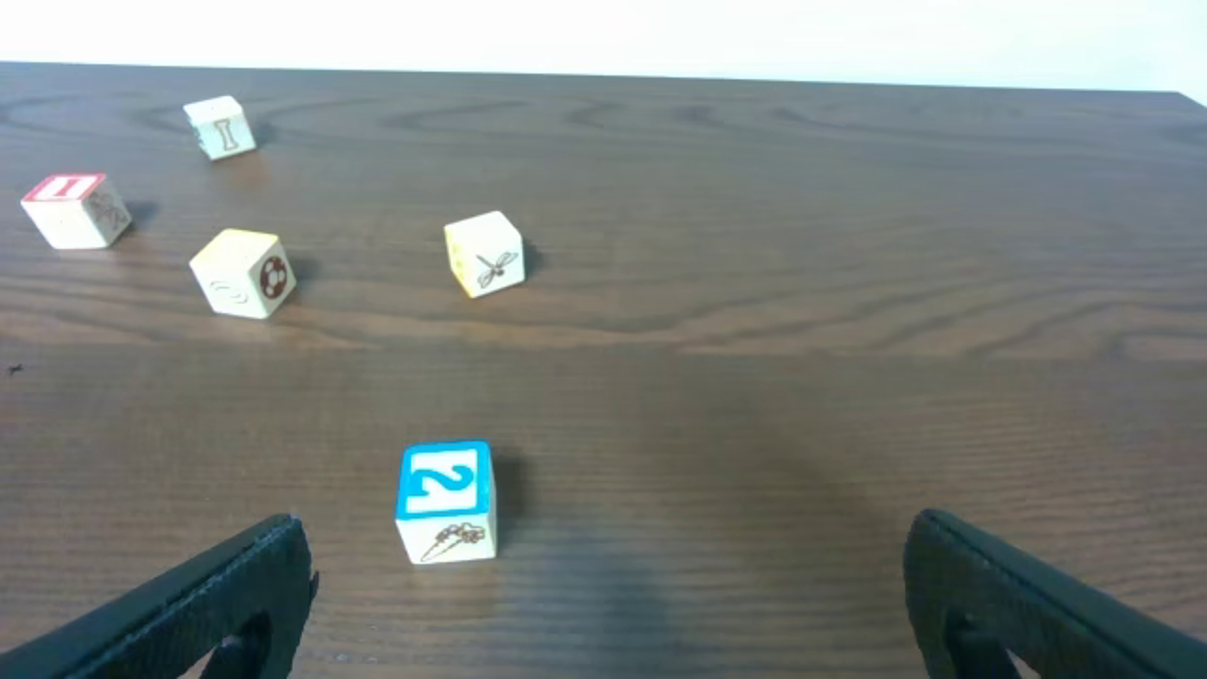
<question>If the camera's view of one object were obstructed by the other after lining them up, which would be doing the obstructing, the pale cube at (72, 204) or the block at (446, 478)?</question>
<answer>the block</answer>
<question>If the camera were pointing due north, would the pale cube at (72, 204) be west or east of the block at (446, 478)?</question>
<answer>west</answer>
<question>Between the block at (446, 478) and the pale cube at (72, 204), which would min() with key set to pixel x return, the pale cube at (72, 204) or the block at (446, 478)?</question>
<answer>the pale cube</answer>
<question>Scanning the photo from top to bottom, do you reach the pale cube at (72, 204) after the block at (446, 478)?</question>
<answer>no</answer>
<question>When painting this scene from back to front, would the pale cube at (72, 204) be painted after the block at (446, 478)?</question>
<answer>no</answer>
